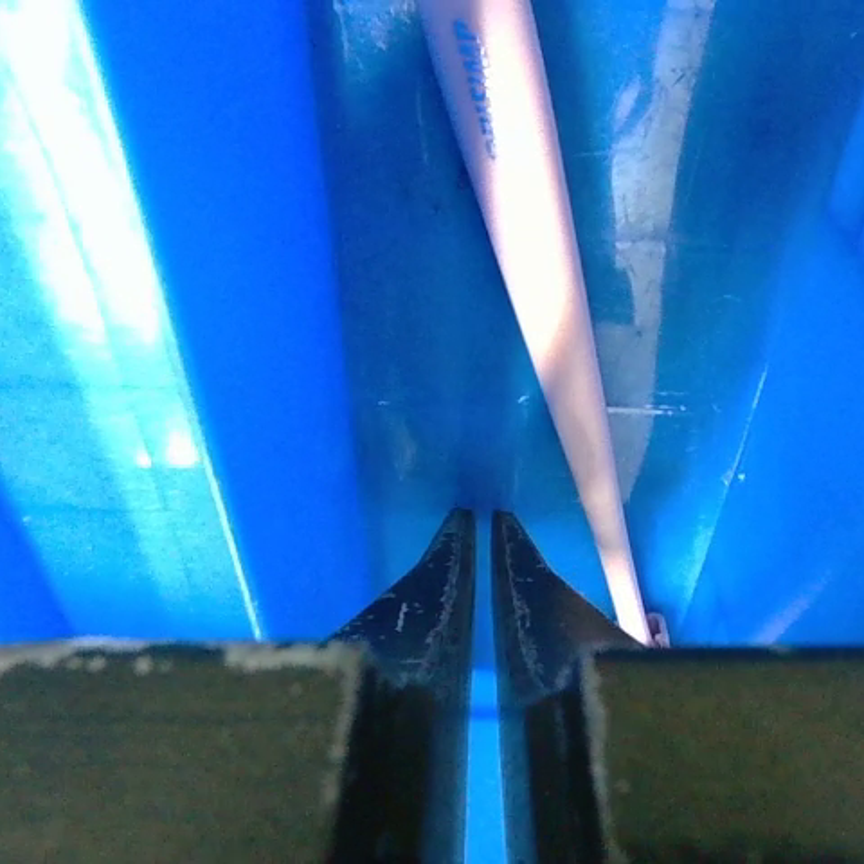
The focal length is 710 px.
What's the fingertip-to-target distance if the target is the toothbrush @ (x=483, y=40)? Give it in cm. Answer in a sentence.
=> The distance from the fingertips to the toothbrush @ (x=483, y=40) is 9 centimeters.
